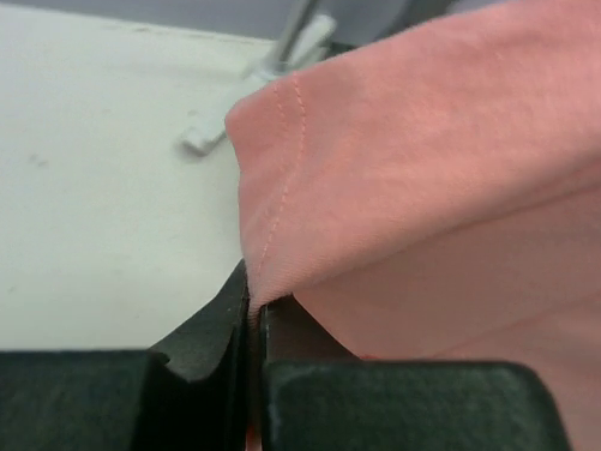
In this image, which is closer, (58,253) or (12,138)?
(58,253)

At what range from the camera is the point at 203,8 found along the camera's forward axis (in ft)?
2.121

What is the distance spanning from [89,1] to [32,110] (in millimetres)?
210

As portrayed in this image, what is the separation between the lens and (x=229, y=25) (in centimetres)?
67.9

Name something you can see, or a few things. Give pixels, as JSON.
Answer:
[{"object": "t-shirt", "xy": [466, 191]}]

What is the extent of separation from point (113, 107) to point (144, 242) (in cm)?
17.9

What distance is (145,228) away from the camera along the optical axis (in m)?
0.446

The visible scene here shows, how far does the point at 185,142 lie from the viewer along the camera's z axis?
0.524 m

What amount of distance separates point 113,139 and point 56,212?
109 millimetres

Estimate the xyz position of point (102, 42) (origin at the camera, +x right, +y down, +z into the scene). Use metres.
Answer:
(-0.247, -0.228, 0.566)

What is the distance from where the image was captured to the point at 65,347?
0.362 meters

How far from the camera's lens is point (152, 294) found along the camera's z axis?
413mm

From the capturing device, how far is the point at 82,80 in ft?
1.703

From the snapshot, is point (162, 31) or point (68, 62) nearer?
point (68, 62)

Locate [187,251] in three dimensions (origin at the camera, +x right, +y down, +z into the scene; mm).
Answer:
(-109, 25, 449)

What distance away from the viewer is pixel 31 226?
0.406 meters

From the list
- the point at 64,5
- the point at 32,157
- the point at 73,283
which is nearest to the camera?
the point at 73,283

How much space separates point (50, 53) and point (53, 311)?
322 mm
